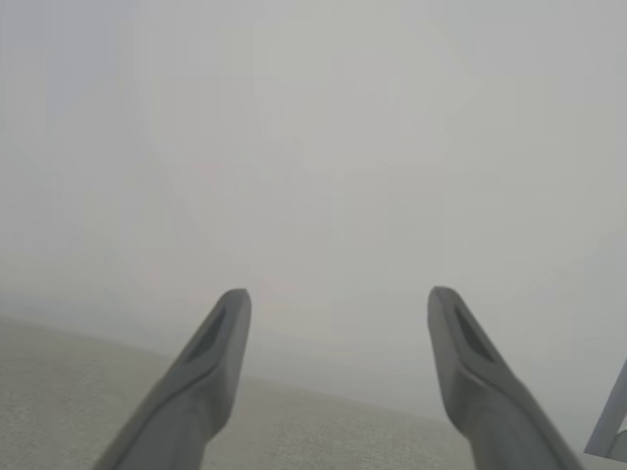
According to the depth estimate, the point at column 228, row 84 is 50.7 cm from the camera.
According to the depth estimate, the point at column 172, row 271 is 60.2 cm from the camera.
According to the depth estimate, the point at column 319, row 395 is 44.7 cm from the camera.
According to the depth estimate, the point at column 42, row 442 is 34.4 cm from the camera.
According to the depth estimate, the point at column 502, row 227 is 49.5 cm from the camera.
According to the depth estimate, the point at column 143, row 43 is 51.2 cm from the camera.
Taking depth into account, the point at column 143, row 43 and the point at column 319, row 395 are 44.0 cm apart.
